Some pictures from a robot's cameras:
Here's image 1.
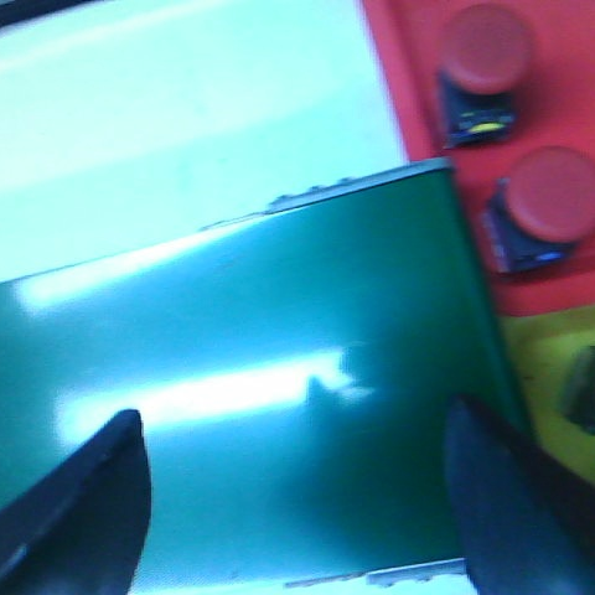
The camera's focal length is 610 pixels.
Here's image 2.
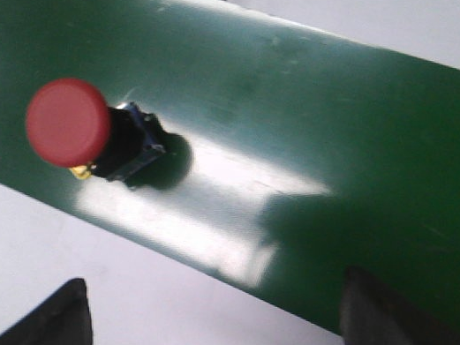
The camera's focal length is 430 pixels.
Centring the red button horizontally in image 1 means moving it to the left.
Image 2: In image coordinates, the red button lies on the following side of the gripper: left.
